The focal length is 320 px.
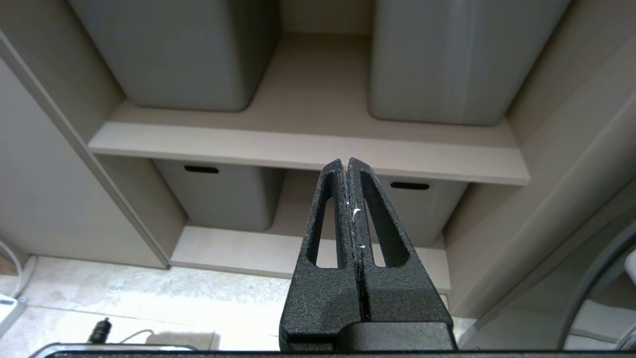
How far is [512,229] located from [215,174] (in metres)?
0.58

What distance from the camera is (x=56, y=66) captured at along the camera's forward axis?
1.519 feet

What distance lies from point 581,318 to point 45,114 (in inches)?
29.28

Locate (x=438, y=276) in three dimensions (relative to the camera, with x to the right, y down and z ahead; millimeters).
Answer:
(309, 245, 803)

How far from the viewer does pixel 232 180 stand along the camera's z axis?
0.71 meters

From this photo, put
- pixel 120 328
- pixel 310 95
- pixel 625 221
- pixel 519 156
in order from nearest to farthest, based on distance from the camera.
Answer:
pixel 625 221 < pixel 519 156 < pixel 310 95 < pixel 120 328

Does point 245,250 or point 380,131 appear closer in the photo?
point 380,131

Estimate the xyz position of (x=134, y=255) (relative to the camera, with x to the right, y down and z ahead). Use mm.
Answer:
(-465, 194, 812)

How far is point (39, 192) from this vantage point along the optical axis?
64.2cm

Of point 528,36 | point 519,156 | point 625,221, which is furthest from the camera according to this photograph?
point 519,156

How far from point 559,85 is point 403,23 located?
22.5 centimetres

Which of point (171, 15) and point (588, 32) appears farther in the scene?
point (171, 15)

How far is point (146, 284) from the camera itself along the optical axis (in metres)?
0.84

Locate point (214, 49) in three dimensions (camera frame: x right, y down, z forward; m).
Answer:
(-0.156, -0.198, 0.487)

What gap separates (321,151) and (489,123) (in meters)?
0.29

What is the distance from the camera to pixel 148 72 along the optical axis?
1.734 ft

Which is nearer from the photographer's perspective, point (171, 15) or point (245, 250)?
point (171, 15)

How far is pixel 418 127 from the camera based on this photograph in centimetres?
55.2

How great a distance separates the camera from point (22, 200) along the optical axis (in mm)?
677

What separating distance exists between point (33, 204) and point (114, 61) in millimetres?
409

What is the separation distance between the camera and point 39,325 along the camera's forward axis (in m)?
0.77

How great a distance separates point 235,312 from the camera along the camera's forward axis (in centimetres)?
79.2

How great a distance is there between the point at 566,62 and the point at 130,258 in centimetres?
98.5
